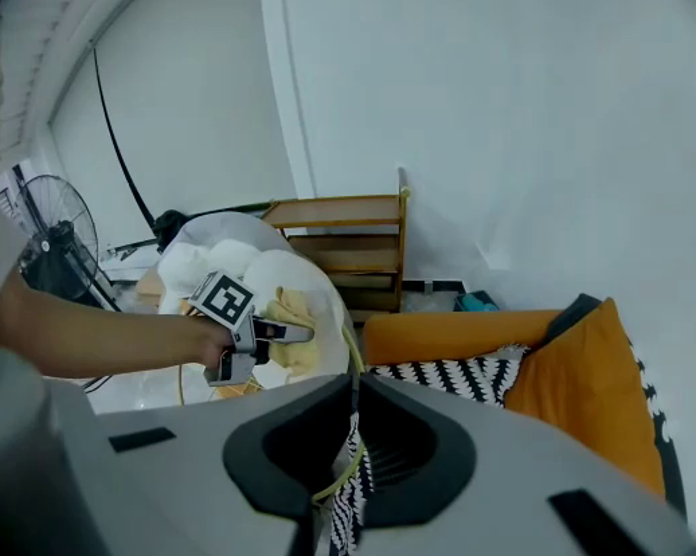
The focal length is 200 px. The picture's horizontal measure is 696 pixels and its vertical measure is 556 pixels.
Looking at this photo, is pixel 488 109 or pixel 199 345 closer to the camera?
pixel 199 345

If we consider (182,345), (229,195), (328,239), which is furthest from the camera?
(229,195)

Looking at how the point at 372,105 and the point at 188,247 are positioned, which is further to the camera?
the point at 372,105

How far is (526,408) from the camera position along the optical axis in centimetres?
35.2

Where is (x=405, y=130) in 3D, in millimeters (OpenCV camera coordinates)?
(247, -657, 763)

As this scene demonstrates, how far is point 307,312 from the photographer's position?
0.356 meters

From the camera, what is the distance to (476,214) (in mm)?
951

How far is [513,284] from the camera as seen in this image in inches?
32.56

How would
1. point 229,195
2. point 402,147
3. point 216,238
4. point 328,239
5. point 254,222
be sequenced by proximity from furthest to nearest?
point 229,195
point 328,239
point 402,147
point 254,222
point 216,238

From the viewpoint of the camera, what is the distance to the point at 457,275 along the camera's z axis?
1256 mm

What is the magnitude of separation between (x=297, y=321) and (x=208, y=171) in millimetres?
1520

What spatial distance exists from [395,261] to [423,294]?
551 mm

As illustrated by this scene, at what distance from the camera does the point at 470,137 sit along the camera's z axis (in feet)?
2.346

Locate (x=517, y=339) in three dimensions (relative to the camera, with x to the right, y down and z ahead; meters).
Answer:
(0.491, 0.181, 0.467)

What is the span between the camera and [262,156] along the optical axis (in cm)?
111.0

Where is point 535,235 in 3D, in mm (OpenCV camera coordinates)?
(823, -186, 679)

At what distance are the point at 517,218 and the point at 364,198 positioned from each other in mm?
772

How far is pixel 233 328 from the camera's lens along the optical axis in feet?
0.814

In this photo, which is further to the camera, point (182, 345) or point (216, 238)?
point (216, 238)

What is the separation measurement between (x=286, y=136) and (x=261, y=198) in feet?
1.937

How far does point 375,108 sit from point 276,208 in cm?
68.3

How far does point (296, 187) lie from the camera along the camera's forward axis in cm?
101.3

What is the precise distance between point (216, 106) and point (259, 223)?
3.355 feet
